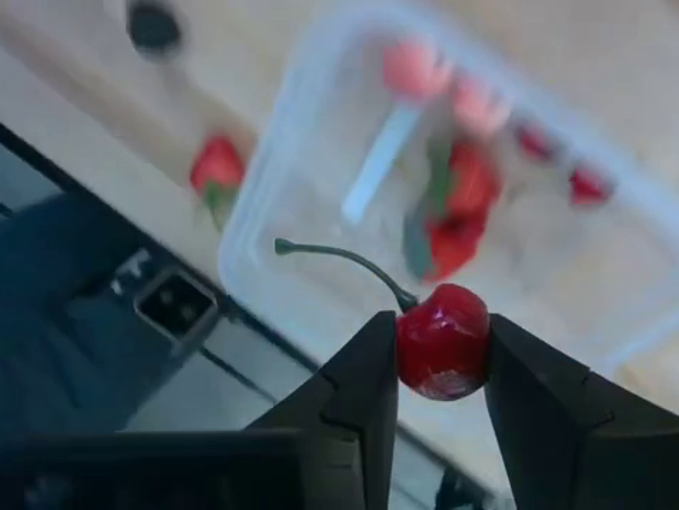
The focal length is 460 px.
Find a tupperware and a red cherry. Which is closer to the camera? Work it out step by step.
Tupperware: pixel (664, 306), depth: about 26.3 cm
Red cherry: pixel (443, 340), depth: about 9.9 cm
Comparison: 9.9 < 26.3
Closer: red cherry
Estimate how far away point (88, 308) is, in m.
0.335
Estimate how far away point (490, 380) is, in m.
0.096
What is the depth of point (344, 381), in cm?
7.0
